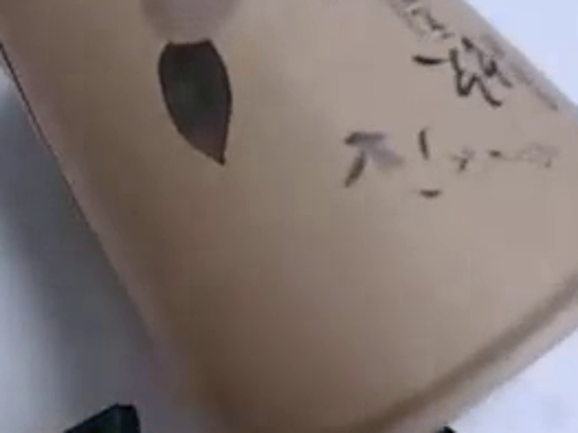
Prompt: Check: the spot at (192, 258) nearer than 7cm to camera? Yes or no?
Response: no

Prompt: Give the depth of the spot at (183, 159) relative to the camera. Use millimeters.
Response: 118

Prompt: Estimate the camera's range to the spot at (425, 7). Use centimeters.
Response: 12.2

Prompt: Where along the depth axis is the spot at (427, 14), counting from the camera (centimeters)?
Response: 12.2

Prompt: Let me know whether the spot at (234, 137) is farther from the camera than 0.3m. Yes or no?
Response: no

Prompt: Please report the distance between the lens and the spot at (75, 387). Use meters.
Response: 0.168

